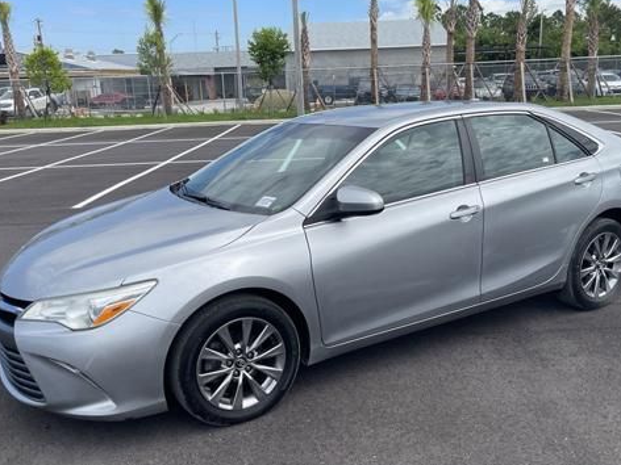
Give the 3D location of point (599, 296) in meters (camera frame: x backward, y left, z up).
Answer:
(-4.87, -2.04, -0.45)

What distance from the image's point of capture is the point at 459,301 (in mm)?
4128

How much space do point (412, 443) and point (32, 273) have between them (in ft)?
6.72

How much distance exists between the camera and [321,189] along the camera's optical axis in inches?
147

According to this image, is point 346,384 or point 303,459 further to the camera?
point 346,384

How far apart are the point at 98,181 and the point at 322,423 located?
953cm

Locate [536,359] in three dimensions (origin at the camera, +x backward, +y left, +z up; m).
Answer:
(-4.16, -1.36, -0.77)

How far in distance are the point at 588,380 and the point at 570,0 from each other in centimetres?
2886

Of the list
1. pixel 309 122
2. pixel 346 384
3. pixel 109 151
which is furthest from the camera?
pixel 109 151

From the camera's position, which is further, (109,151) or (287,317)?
(109,151)

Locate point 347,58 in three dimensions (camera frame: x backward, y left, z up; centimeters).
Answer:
(-5193, -279, 1291)

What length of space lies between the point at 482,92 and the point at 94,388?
3020 cm

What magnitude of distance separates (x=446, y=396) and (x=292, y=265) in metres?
1.12

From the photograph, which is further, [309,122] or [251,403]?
[309,122]

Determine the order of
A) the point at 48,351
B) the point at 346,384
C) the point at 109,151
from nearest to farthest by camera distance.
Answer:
the point at 48,351 → the point at 346,384 → the point at 109,151

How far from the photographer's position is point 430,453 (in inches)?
125

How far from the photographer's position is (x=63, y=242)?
12.5ft

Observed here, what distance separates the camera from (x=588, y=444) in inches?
126

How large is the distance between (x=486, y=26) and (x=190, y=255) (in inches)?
3171

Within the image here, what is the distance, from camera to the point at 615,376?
12.8 feet

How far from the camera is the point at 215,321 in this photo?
3.32 meters

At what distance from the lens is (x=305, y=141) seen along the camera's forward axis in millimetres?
4435

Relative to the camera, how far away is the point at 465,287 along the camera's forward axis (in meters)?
4.13
